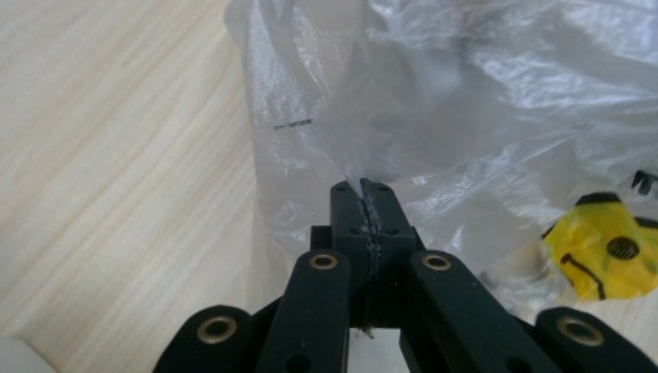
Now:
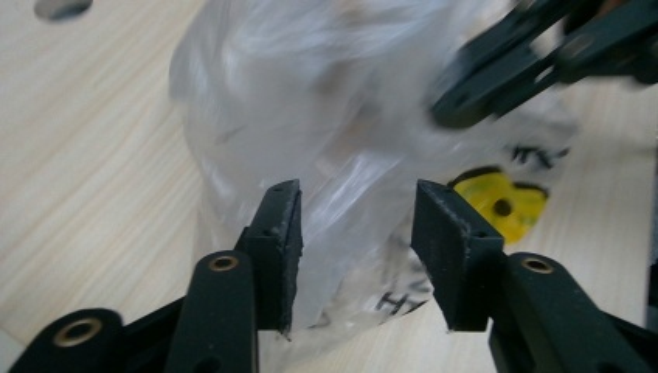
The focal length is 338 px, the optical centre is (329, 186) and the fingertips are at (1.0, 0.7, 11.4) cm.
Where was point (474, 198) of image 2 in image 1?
[578, 231]
